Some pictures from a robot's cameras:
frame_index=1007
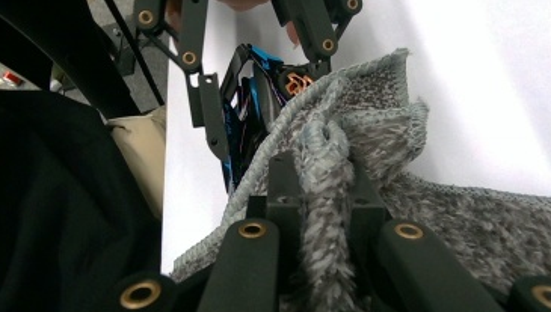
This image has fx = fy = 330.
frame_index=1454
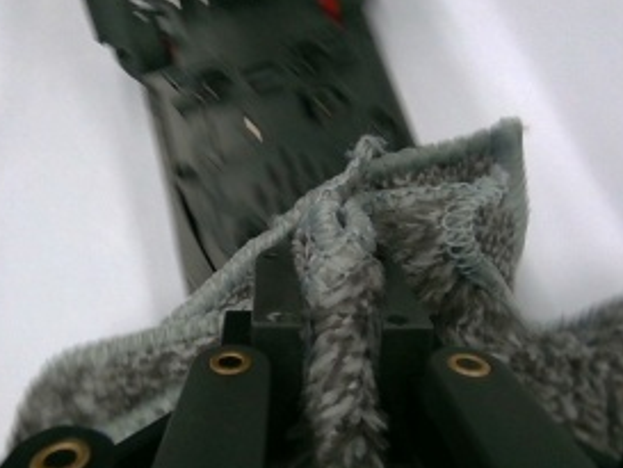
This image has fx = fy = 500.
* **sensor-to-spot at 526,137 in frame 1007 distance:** 6 inches.
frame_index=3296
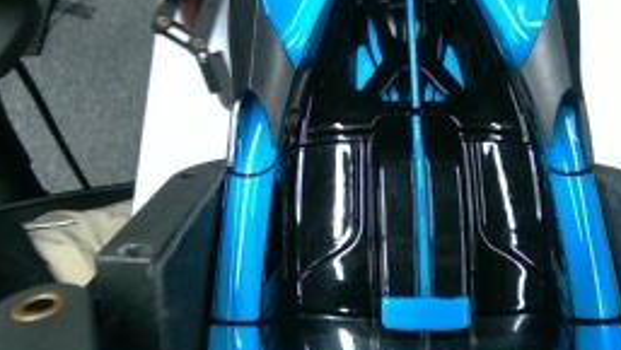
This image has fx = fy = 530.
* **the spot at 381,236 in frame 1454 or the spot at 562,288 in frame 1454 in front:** The spot at 381,236 in frame 1454.
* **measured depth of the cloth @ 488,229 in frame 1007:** 4 inches.
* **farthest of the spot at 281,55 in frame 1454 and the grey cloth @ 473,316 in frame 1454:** The spot at 281,55 in frame 1454.
